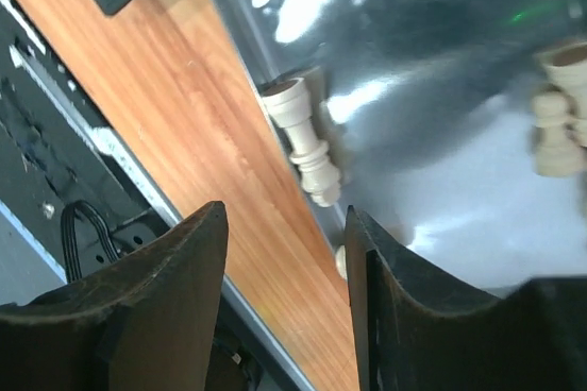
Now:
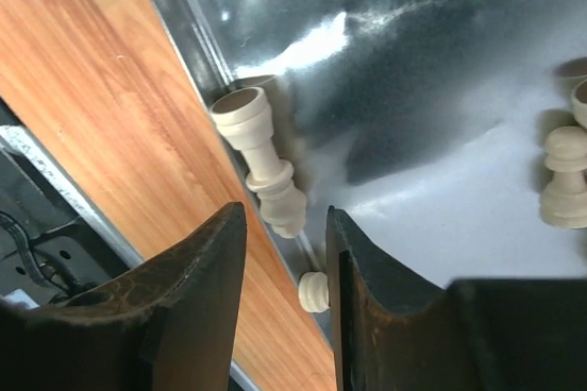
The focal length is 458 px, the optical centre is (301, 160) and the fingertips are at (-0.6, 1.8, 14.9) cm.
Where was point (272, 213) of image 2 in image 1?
[311, 183]
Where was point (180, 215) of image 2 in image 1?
[235, 198]
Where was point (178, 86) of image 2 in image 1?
[235, 83]
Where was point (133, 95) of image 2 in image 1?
[200, 93]
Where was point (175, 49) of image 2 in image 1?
[235, 50]
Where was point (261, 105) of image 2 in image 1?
[300, 90]
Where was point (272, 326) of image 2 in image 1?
[315, 306]
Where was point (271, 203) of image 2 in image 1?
[311, 174]
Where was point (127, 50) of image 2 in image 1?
[196, 56]
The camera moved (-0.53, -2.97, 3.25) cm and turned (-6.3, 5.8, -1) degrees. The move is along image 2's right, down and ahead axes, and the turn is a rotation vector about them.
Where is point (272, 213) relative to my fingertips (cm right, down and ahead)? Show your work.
Match in image 1: (311, 183)
Lens distortion: small
With the camera's turn undone = (311, 183) rotated by (6.3, -5.8, 1) degrees = (265, 132)
Disparity in y = 132 - 213 = -81 px
Pixels from centre = 132 - 160 = -28 px
Depth = (focal length * move down - pixels from centre * move ahead) / disparity = (458 * (-2.97) - (-28) * 3.25) / (-81) = (-1360.26 - (-91)) / (-81) = -1269.26 / (-81) = 15.7 cm
Right of the camera = (x - centre x) * depth / focal length = (272 - 301) * 15.7 / 458 = -1.0 cm
Down from the camera = (y - centre y) * depth / focal length = (213 - 160) * 15.7 / 458 = 1.8 cm
From the fingertips = (right, down, depth) - fingertips = (-1.0, 1.8, 15.7) - (-0.6, 1.8, 14.9) = (-0.4, 0.0, 0.8) cm
Between the fingers? yes
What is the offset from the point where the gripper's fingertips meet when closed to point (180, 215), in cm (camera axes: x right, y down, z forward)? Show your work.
Match in image 1: (235, 198)
Lens distortion: small
With the camera's turn undone = (235, 198) rotated by (6.3, -5.8, 1) degrees = (187, 146)
Disparity in y = 146 - 215 = -69 px
Pixels from centre = 146 - 160 = -14 px
Depth = (focal length * move down - pixels from centre * move ahead) / disparity = (458 * (-2.97) - (-14) * 3.25) / (-69) = (-1360.26 - (-45.5)) / (-69) = -1314.76 / (-69) = 19.1 cm
Right of the camera = (x - centre x) * depth / focal length = (180 - 301) * 19.1 / 458 = -5.0 cm
Down from the camera = (y - centre y) * depth / focal length = (215 - 160) * 19.1 / 458 = 2.3 cm
From the fingertips = (right, down, depth) - fingertips = (-5.0, 2.3, 19.1) - (-0.6, 1.8, 14.9) = (-4.4, 0.5, 4.2) cm
Between the fingers? no
